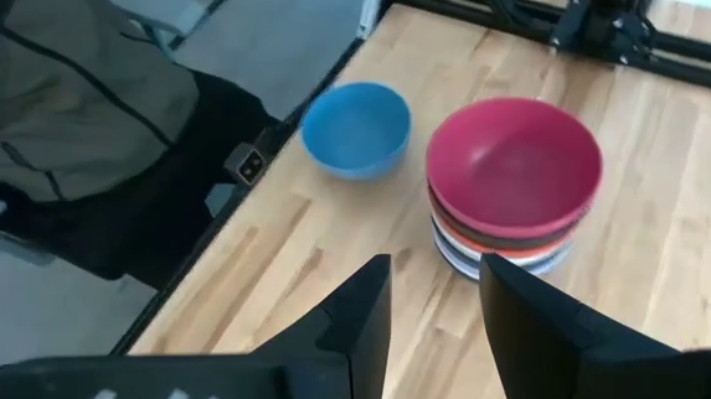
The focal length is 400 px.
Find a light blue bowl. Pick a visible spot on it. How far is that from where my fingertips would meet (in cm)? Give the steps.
Where the fingertips would meet: at (440, 269), depth ≈ 10.9 cm
Light blue bowl: at (357, 119), depth ≈ 60.5 cm
Ahead = object depth − fingertip depth = 60.5 − 10.9 = 49.6 cm
Right of the fingertips ≈ -7.6 cm
Down from the fingertips ≈ -14.1 cm
Total distance = √(ahead² + right² + down²) = √(49.6² + (-7.6)² + (-14.1)²) = 52.1 cm
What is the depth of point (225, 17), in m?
2.096
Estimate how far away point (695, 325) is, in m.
0.460
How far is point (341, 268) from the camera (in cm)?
52.9
